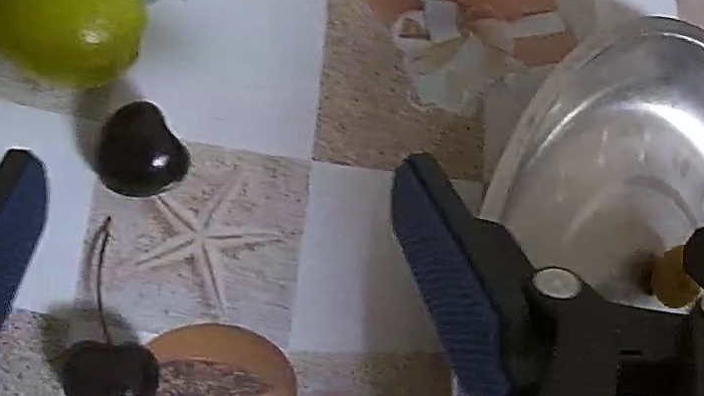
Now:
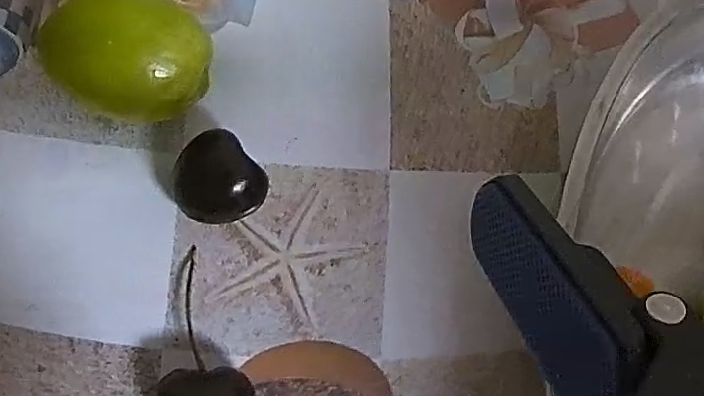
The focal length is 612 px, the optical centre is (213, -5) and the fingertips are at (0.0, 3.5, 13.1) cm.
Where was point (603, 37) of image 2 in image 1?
[539, 53]
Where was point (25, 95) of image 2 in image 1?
out of view
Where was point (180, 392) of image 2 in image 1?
[86, 363]
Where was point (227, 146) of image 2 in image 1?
[151, 120]
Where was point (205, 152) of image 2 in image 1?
[129, 124]
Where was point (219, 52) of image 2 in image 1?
[153, 24]
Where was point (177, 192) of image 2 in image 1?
[97, 161]
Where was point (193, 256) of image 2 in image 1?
[108, 227]
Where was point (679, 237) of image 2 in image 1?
[596, 259]
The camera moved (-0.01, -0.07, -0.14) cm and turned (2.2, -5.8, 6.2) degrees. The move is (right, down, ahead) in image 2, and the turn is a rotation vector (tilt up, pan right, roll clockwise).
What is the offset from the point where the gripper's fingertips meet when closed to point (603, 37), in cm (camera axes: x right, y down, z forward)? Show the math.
Match in image 1: (539, 53)
Lens distortion: too large to triangulate
Depth by eye ≈ 20.9 cm
Right of the camera ≈ 15.6 cm
Down from the camera ≈ 1.7 cm
From the fingertips = (right, down, depth) − fingertips = (15.6, 1.7, 20.9) − (0.0, 3.5, 13.1) = (15.6, -1.8, 7.8) cm
If I closed now, would that point be between the fingertips? no
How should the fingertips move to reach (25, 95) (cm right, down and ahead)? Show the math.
Match in image 1: out of view, so can't triangulate
Depth by eye ≈ 19.2 cm
Right of the camera ≈ -6.2 cm
Down from the camera ≈ 3.3 cm
From the fingertips = (right, down, depth) − fingertips = (-6.2, 3.3, 19.2) − (0.0, 3.5, 13.1) = (-6.2, -0.2, 6.1) cm
If I closed now, would that point be between the fingertips? no
